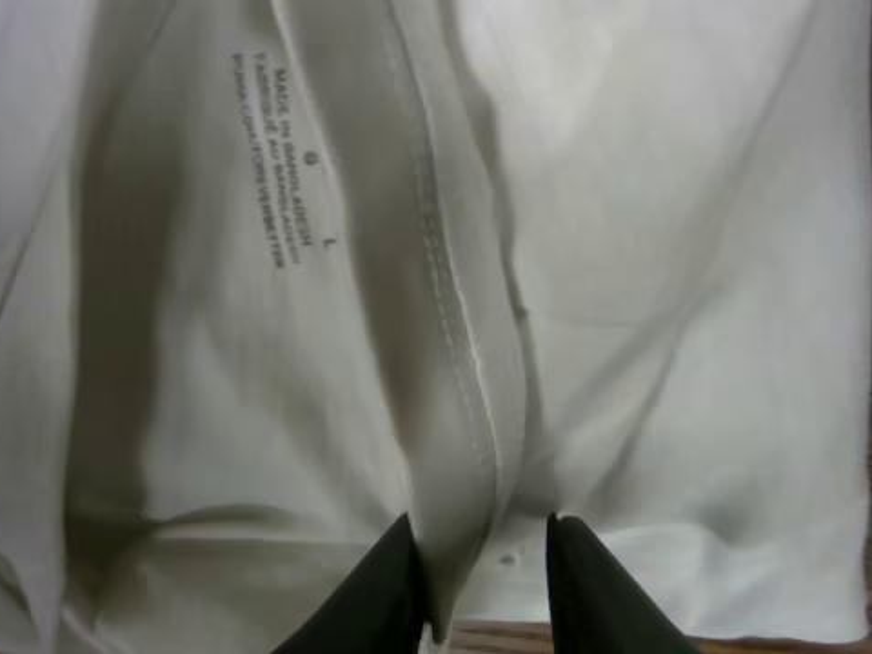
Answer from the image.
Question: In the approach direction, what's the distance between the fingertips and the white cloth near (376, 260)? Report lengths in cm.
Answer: 0.9 centimeters

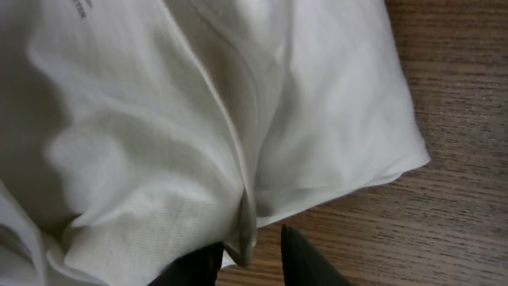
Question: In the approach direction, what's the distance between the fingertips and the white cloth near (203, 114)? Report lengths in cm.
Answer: 1.9 centimeters

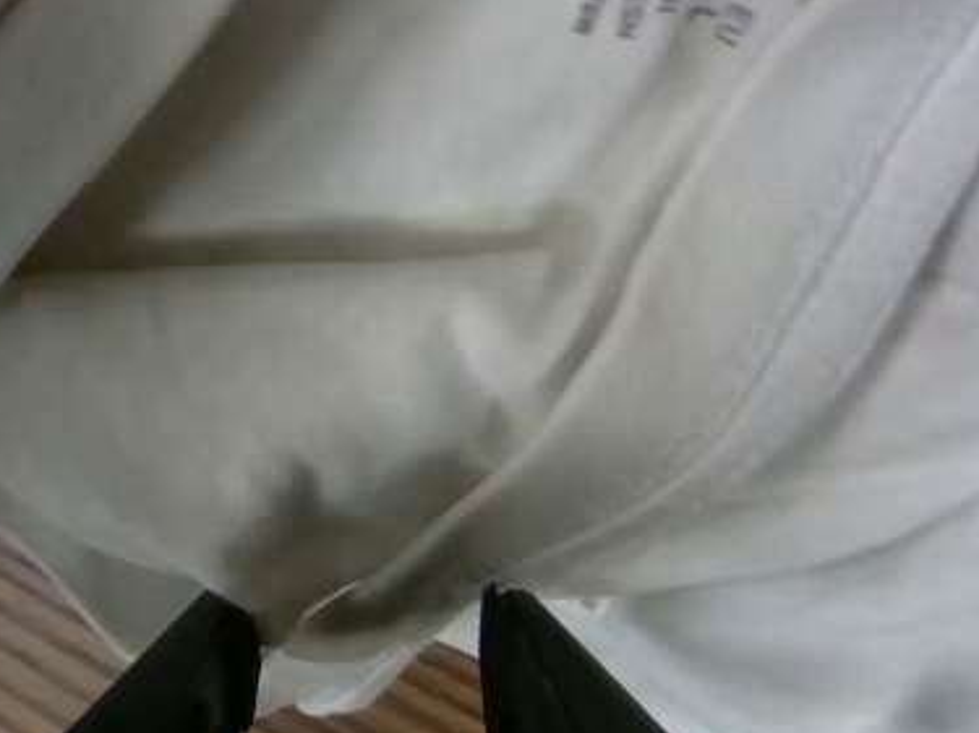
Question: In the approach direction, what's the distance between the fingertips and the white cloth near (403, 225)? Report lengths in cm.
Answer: 0.9 centimeters

